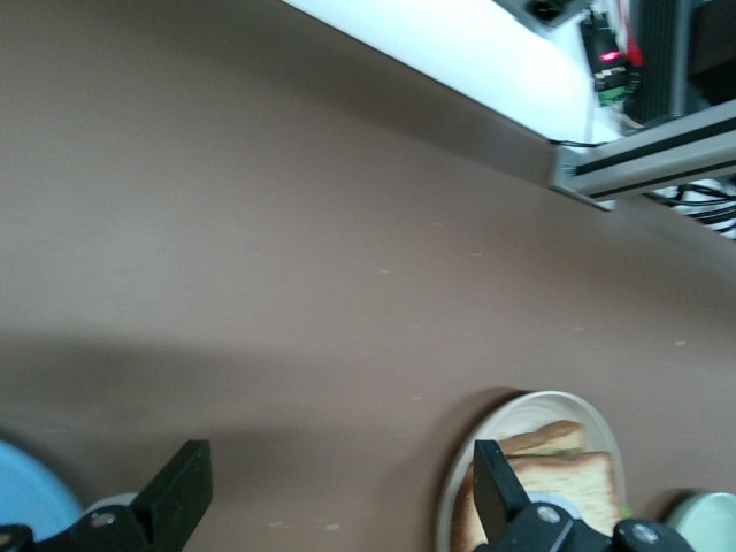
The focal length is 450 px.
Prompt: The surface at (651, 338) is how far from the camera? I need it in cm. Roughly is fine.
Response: Roughly 47 centimeters.

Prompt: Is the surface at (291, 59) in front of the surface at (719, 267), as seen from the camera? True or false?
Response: True

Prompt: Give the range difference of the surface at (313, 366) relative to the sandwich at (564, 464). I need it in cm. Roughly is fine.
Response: Depth difference is -7 centimeters.

